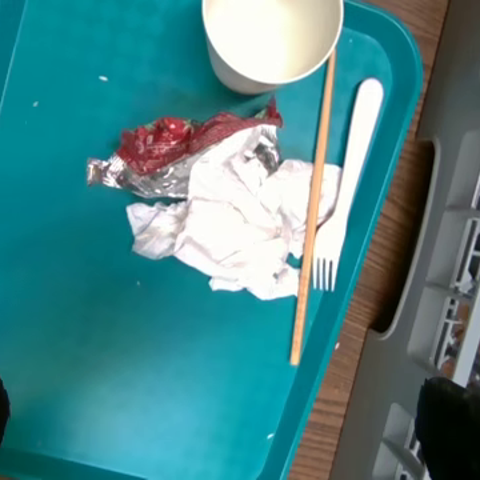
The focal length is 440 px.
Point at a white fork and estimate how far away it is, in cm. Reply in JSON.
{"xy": [356, 159], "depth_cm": 32.1}
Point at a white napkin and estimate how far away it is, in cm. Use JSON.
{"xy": [226, 219], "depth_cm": 29.2}
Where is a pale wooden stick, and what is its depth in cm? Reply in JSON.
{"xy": [314, 212], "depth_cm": 32.3}
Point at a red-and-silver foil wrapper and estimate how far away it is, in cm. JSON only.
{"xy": [179, 140], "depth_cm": 27.6}
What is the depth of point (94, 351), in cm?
33.4
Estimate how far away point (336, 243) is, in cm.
32.9
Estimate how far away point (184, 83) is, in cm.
31.0
